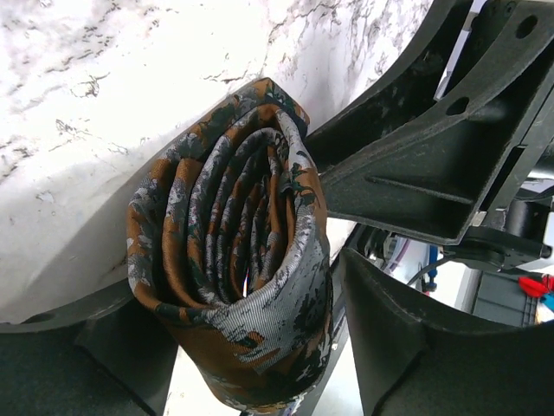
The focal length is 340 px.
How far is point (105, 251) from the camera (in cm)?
12.0
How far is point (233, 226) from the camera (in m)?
0.129
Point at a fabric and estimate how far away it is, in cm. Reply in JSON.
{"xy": [228, 208], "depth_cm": 13.0}
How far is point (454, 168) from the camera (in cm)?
15.6
